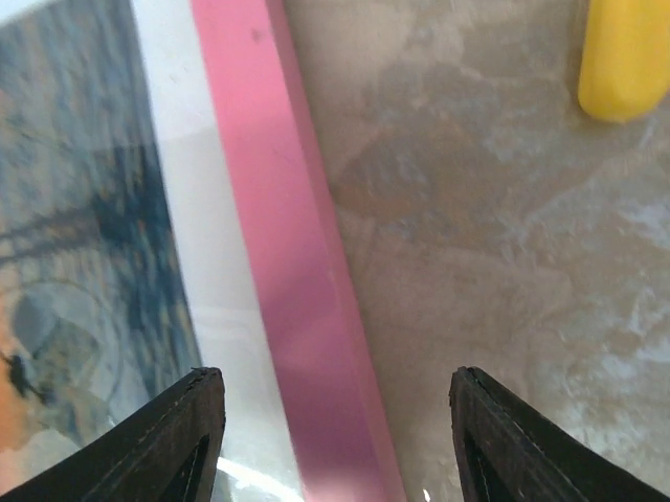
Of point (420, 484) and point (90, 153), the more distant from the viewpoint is point (90, 153).
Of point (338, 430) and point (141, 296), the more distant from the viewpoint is point (141, 296).
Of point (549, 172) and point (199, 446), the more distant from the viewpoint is point (549, 172).
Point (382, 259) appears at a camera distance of 11.6 cm.
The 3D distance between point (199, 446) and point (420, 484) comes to 6.5 cm.
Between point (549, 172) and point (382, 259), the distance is 4.9 cm.
